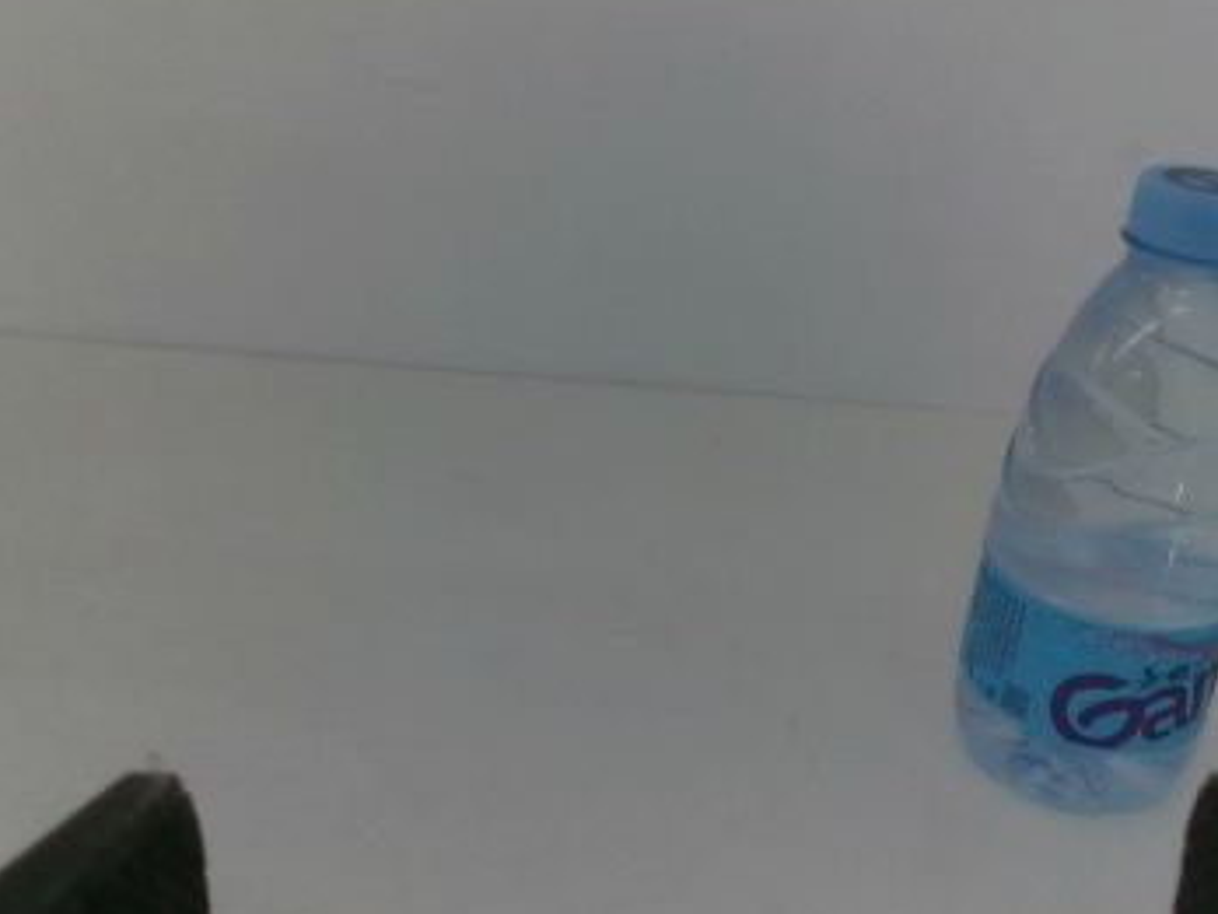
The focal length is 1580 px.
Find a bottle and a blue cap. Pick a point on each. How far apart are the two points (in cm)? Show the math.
Bottle: pixel (1125, 509), depth ≈ 37.2 cm
Blue cap: pixel (1205, 208), depth ≈ 34.2 cm
Gap in the image plane ≈ 6.6 cm
Depth gap = 37.2 − 34.2 = 3.0 cm
Straight-line distance = √(gap in the image plane² + depth gap²) = √(6.6² + 3.0²) = 7.2 cm
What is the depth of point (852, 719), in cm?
44.8
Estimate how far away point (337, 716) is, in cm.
43.0
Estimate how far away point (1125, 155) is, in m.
0.59
